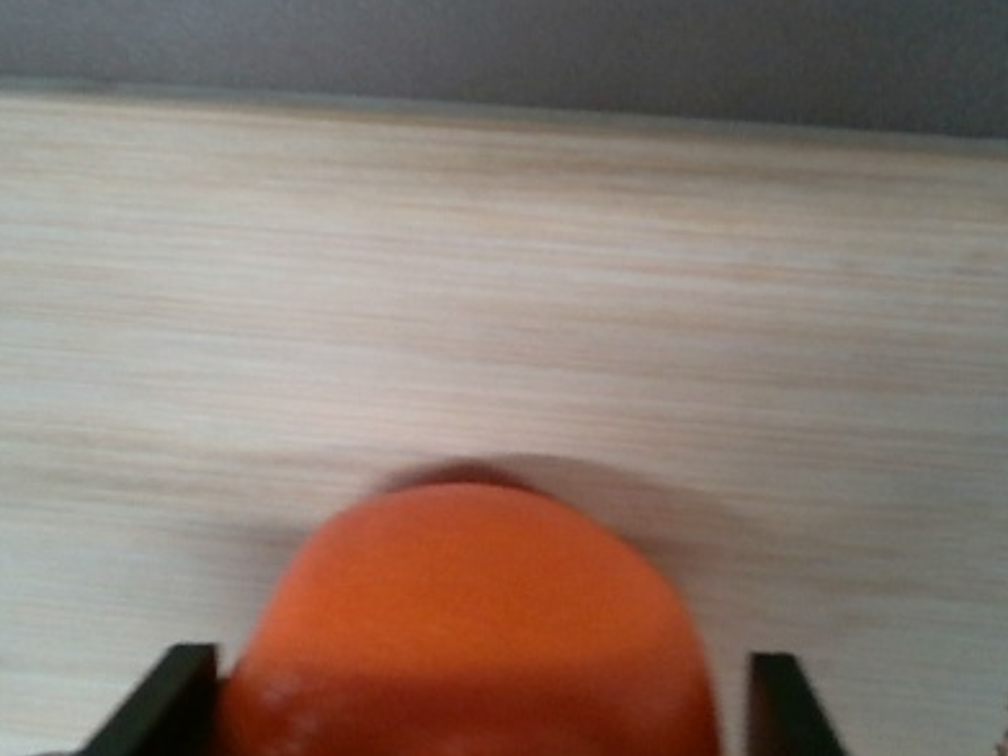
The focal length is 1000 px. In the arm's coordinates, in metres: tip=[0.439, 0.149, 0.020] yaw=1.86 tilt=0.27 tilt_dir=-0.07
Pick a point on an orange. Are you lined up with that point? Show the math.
Orange: at (470, 716)
Where the gripper would land: (496, 662)
Offset right in the picture: about 0.004 m
Offset up in the picture: about 0.028 m (as if seen from straight overhead; perspective puts the point's pixel below the landing spot)
Picture right, in the arm's axes = (cos(yaw), sin(yaw)) = (cos(1.86), sin(1.86)) = (-0.285, 0.958)
Picture up, in the arm's axes = (-sin(yaw), cos(yaw)) = (-0.958, -0.285)
Move = offset right * picture right + offset up * picture up = 0.004 * (-0.285, 0.958) + 0.028 * (-0.958, -0.285) = (-0.028, -0.004) m
New position = tip + move = (0.439, 0.149) + (-0.028, -0.004) = (0.411, 0.145) m
Distance to move = sqrt((-0.028)^2 + (-0.004)^2) = 0.028 m
Lined up (within 0.02 m)? 0.028 >= 0.02, so no
